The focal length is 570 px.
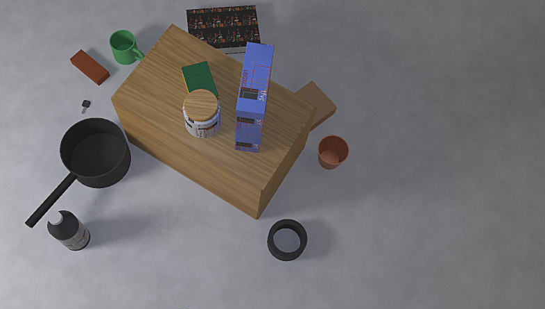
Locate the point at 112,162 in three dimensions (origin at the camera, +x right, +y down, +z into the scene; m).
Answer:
(-0.441, 0.023, 1.569)

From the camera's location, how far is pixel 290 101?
54.67 inches

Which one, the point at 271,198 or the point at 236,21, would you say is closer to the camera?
the point at 271,198

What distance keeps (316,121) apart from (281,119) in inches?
10.53

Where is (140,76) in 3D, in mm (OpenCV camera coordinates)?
(-322, -191, 1386)

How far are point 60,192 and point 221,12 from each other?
2.351 feet

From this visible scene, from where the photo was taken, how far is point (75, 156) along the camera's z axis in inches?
61.73

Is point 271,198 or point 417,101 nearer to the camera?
point 271,198

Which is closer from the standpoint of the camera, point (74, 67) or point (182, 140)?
point (182, 140)

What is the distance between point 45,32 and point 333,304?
115.4cm

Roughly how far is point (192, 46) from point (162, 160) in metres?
0.332

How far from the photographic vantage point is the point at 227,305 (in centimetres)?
145.4

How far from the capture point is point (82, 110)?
63.84 inches

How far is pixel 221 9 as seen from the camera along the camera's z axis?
1.740 metres

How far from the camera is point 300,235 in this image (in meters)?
1.504

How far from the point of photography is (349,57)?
1750 mm

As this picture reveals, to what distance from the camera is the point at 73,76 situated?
166.2cm

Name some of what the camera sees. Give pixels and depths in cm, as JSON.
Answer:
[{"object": "jar", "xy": [202, 113], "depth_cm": 124.8}, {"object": "sponge", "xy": [199, 78], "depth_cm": 136.3}, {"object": "bottle", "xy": [68, 230], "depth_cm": 134.0}, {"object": "cup", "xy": [332, 151], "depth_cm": 162.7}]
